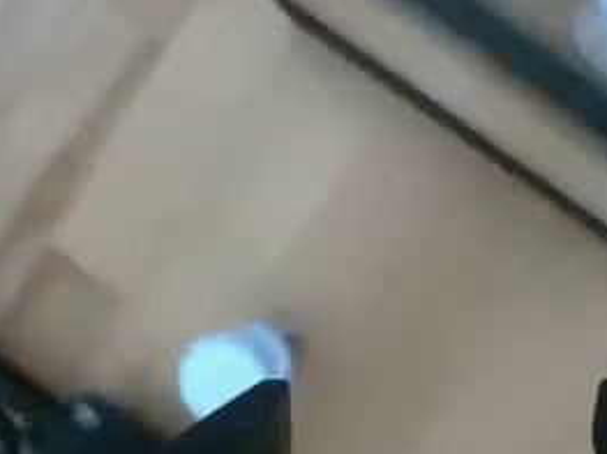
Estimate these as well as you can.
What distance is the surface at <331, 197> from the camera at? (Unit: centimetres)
About 33.4 centimetres from the camera.
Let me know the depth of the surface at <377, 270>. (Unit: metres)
It's about 0.330 metres away.
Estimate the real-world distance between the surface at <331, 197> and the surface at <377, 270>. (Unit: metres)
roughly 0.039 metres
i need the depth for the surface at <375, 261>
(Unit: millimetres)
About 330 millimetres from the camera.
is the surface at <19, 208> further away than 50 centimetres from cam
no
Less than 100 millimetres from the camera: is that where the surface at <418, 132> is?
no
